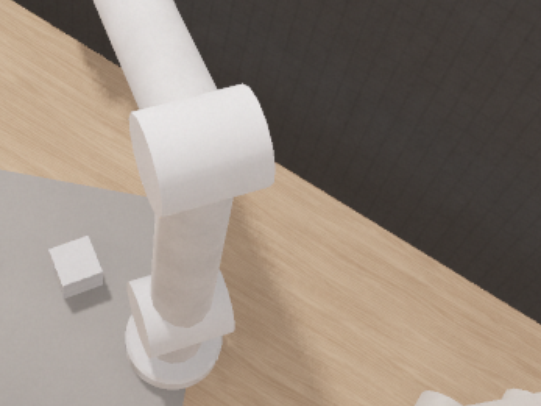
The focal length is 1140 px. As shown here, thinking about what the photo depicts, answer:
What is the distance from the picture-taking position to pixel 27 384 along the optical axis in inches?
55.58

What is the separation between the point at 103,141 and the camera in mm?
1549

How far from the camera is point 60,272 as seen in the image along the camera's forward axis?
1.417 metres

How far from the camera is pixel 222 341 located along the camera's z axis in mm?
1433

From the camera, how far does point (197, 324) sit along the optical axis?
1.279 meters

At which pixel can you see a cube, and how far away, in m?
(75, 266), 1.423 m

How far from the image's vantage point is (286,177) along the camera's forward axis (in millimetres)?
1565

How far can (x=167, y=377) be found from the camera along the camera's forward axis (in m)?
1.402

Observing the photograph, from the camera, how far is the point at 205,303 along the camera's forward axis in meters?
1.229
